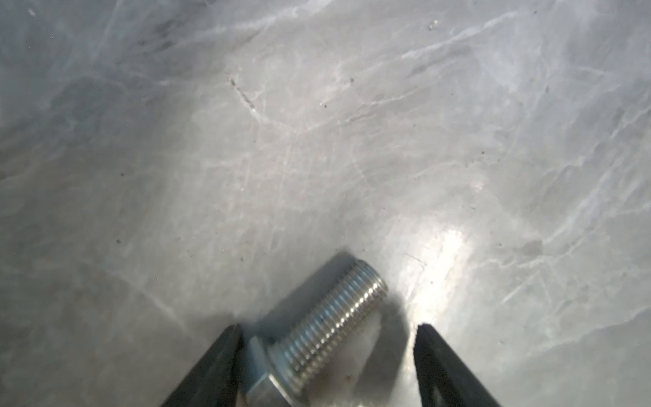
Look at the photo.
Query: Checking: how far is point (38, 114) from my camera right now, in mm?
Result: Somewhere near 96 mm.
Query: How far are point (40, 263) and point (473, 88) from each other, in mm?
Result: Around 166 mm.
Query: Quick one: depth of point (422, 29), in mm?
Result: The camera is 106 mm from point (422, 29).
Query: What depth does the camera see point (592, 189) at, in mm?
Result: Estimated at 113 mm.
